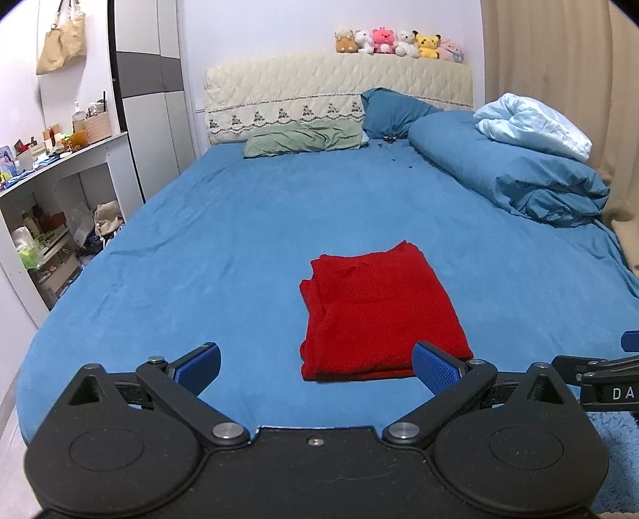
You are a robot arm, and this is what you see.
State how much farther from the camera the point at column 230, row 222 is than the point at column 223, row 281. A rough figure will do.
9 inches.
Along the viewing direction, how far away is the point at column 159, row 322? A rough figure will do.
18 inches.
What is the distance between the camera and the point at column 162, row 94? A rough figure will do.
51 inches.
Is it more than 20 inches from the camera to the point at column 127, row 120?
Yes.
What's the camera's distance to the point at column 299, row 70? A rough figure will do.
58 inches.
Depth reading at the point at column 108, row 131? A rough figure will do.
36 inches.
